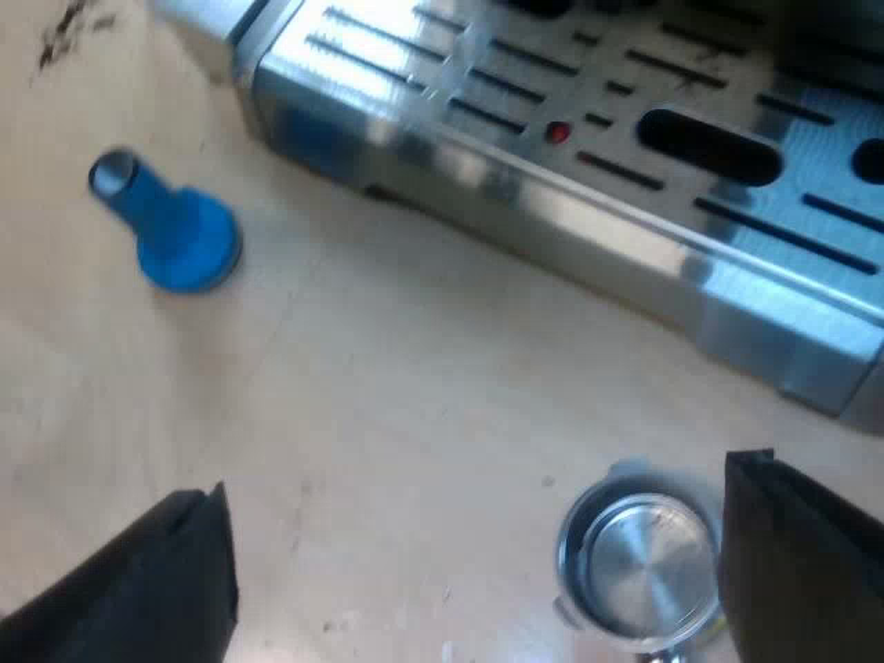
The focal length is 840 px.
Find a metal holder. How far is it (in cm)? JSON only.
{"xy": [640, 560], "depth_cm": 31.2}
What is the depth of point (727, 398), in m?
0.34
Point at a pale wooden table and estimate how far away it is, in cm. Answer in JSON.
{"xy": [387, 401], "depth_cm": 37.3}
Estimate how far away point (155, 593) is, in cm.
8.6
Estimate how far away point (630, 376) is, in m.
0.35
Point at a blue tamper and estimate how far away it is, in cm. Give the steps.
Position in the image: (173, 235)
Edge pixels: (89, 188), (232, 268)
Size in pixels = √((232 - 89)² + (268 - 188)²) = 164 px
Actual size ≈ 7.4 cm
Distance from the camera = focal length · actual size / size in pixels = 840 · 7.4 / 164 = 37.9 cm
